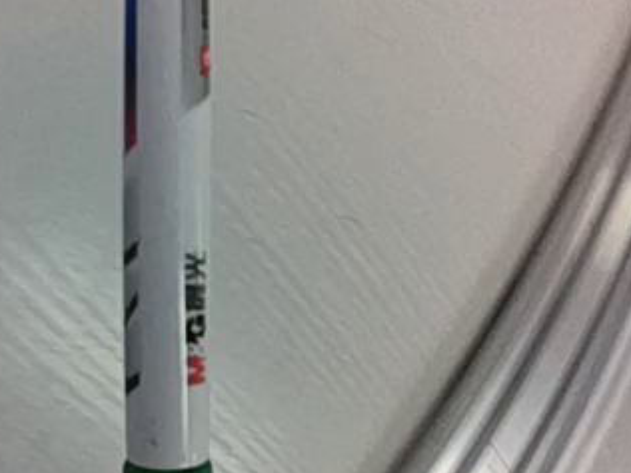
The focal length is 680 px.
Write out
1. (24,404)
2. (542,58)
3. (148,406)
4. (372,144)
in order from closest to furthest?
(148,406) < (24,404) < (372,144) < (542,58)

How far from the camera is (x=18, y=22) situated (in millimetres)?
145

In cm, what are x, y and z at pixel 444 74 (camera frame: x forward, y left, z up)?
(23.2, -4.6, 5.6)

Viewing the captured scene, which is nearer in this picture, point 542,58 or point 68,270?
point 68,270

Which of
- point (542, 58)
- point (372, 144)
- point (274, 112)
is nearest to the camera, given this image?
point (274, 112)

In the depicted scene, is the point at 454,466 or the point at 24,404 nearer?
the point at 24,404

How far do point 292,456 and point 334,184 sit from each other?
0.08 metres

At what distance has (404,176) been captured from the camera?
21.9cm

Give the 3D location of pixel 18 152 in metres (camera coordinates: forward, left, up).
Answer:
(0.145, 0.068, 0.020)

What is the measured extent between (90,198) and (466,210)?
134 mm

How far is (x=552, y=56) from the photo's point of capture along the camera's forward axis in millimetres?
276

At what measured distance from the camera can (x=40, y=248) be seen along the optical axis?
14.8cm

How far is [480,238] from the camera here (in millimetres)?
242

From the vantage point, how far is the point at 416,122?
222 mm

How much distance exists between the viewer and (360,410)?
0.21 m

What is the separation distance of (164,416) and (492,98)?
208 millimetres

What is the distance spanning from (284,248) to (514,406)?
0.11 metres

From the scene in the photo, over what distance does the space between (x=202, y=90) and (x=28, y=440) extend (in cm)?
11.1

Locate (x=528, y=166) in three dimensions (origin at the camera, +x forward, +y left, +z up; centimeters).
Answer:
(26.1, -8.5, 2.7)

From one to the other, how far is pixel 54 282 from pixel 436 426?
0.14 metres

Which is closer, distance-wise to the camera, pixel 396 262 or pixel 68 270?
pixel 68 270

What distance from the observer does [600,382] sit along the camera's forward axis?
10.78 inches

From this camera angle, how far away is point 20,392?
0.14m
